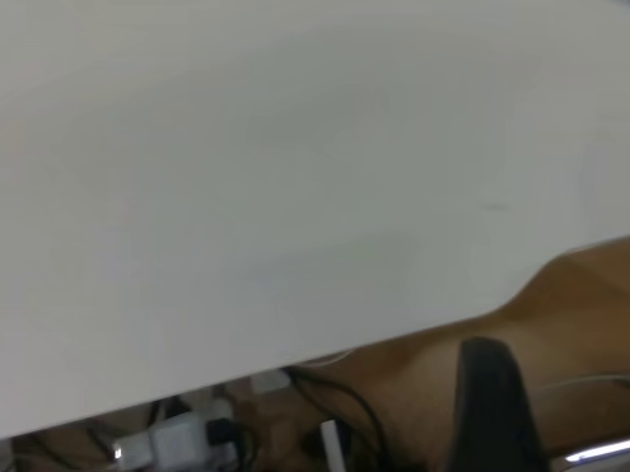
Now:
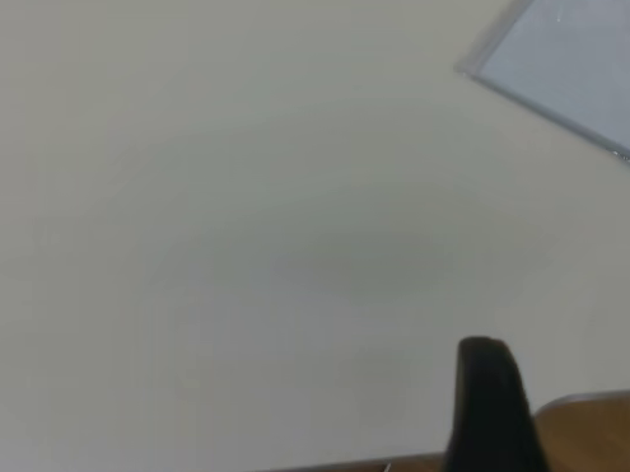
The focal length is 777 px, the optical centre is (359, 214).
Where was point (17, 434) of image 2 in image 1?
[50, 367]
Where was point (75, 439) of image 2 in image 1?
[107, 363]
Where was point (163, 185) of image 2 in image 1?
[134, 95]
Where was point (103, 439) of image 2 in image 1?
[134, 359]
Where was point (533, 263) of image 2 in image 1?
[527, 123]
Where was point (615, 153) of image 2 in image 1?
out of view
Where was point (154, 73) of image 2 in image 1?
out of view
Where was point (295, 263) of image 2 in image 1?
[286, 160]
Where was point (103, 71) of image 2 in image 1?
out of view
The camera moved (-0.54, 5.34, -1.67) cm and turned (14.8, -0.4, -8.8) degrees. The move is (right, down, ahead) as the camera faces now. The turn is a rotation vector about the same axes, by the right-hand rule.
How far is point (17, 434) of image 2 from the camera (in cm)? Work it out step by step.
Same point in image 1: (50, 367)
Lens distortion: small
Without the rotation = (50, 367) rotated by (-14.8, 0.4, 8.8) degrees = (-6, 535)
Parallax in y = 535 - 434 = 101 px
Pixels from centre = 535 - 214 = 321 px
Depth = (focal length * move down - pixels from centre * move ahead) / parallax = (777 * 5.34 - 321 * (-1.67)) / 101 = (4149.18 - (-536.07)) / 101 = 4685.25 / 101 = 46.4 cm
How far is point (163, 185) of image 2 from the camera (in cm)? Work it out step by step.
Same point in image 1: (134, 95)
Lens distortion: small
Without the rotation = (134, 95) rotated by (-14.8, 0.4, 8.8) degrees = (148, 264)
Parallax in y = 264 - 185 = 79 px
Pixels from centre = 264 - 214 = 50 px
Depth = (focal length * move down - pixels from centre * move ahead) / parallax = (777 * 5.34 - 50 * (-1.67)) / 79 = (4149.18 - (-83.5)) / 79 = 4232.68 / 79 = 53.6 cm
